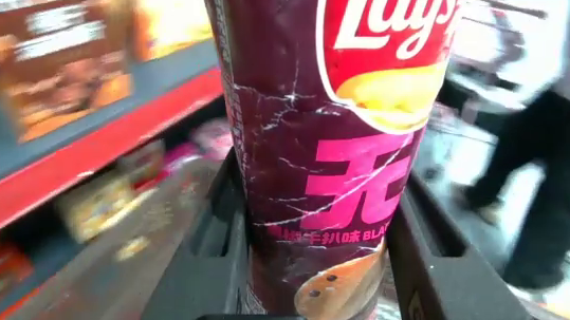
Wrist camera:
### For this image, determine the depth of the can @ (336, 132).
The depth of the can @ (336, 132) is 67 mm.

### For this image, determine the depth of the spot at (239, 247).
The depth of the spot at (239, 247) is 84 mm.

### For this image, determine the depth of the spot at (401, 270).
The depth of the spot at (401, 270) is 91 mm.

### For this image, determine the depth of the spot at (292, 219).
The depth of the spot at (292, 219) is 83 mm.

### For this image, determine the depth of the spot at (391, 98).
The depth of the spot at (391, 98) is 64 mm.

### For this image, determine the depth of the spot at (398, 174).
The depth of the spot at (398, 174) is 79 mm.

